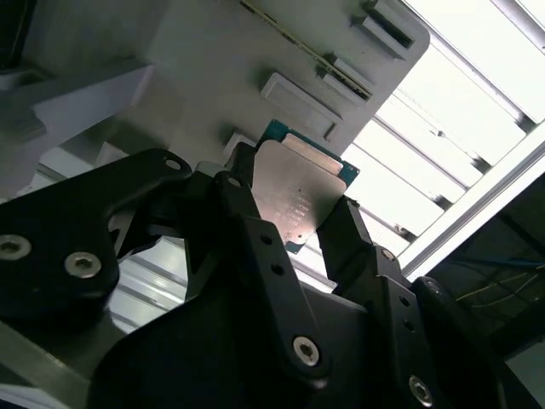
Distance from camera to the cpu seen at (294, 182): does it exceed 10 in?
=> no
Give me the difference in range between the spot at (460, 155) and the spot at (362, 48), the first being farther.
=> 1.7 in
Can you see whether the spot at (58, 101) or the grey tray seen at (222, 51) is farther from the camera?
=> the grey tray seen at (222, 51)
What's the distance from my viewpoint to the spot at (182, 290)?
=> 12.7 in
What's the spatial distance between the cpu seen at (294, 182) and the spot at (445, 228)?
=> 7.9 in
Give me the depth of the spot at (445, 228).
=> 11.2 in
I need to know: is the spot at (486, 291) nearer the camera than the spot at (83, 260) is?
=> no
